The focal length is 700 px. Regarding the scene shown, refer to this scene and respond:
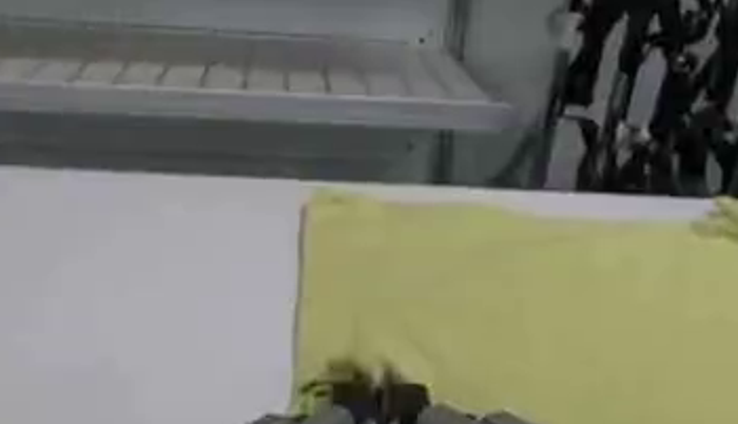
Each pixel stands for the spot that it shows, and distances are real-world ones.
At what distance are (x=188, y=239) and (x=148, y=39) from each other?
85.3 cm

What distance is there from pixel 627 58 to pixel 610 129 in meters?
0.111

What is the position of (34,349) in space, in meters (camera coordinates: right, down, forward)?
(-0.146, 0.060, 0.295)

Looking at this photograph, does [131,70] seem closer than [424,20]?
Yes

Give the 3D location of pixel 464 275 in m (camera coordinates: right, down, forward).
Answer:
(0.053, 0.036, 0.392)

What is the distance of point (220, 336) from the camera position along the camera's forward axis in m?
0.318

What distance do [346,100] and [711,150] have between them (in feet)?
2.139

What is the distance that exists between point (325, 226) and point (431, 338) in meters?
0.122

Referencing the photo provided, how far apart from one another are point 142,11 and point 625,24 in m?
0.807

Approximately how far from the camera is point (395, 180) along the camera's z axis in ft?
4.479

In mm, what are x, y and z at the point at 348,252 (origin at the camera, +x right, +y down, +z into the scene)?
(-12, 23, 403)

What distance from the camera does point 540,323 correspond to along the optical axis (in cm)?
35.4

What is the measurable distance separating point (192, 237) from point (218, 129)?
92.5cm

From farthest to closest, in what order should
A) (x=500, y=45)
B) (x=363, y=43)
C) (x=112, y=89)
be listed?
(x=363, y=43) → (x=500, y=45) → (x=112, y=89)

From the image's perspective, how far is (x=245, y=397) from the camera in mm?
281

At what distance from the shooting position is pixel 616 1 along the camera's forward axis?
114.0cm

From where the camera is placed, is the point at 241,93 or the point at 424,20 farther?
the point at 424,20

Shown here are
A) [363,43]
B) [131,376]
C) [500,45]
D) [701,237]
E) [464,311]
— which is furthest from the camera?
[363,43]

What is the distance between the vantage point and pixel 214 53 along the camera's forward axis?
43.63 inches

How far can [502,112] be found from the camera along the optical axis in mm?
957

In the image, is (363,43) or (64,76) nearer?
(64,76)

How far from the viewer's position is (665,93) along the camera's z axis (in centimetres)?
101.9

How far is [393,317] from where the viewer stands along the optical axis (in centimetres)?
34.6
